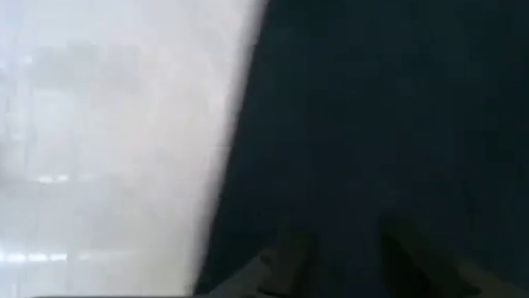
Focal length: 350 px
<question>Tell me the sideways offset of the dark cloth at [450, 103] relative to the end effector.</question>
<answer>7.6 centimeters to the right</answer>
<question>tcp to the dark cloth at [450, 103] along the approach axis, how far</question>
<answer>12.8 centimeters</answer>
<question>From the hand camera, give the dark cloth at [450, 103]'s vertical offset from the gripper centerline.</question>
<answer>1.7 centimeters up</answer>
